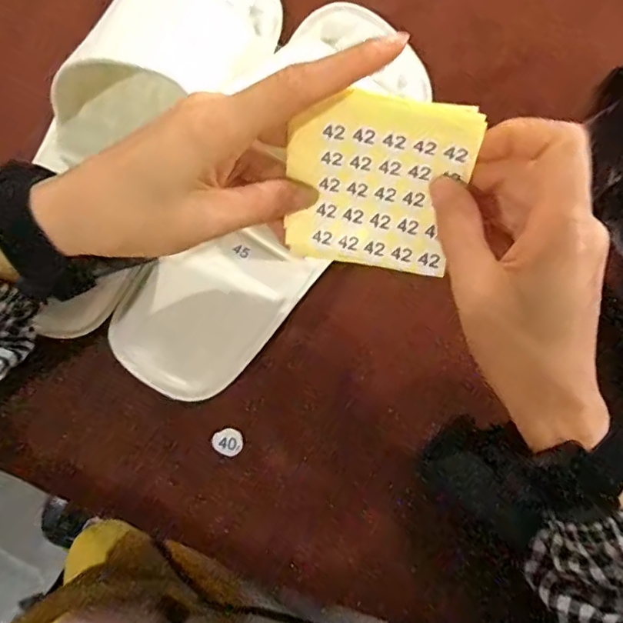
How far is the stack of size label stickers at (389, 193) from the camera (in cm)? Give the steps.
Edges: (286, 145), (471, 175)
Real size ≈ 9.1 cm
Size in pixels = √((471 − 286)² + (175 − 145)²) = 187 px
Focal length ≈ 540 px
Depth = focal length × real size / size in pixels = 540 × 9.1 / 187 = 26.3 cm
